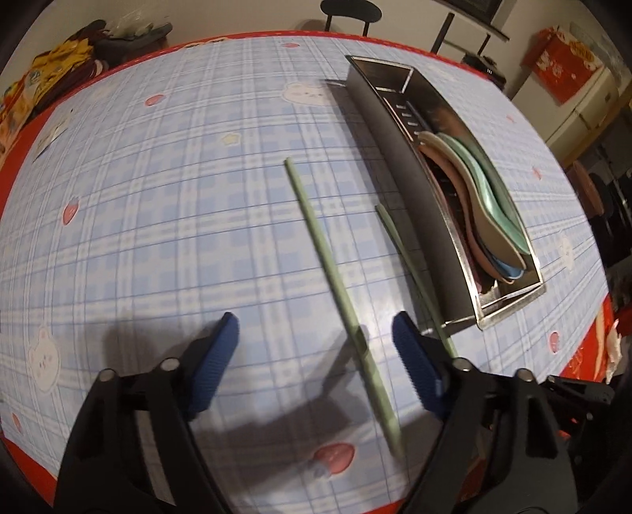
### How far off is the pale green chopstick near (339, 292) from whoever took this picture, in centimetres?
I'd say 14.5 centimetres.

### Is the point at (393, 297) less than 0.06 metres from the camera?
no

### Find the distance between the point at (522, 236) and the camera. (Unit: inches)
Maybe 5.6 inches.

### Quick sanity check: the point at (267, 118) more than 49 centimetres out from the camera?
no

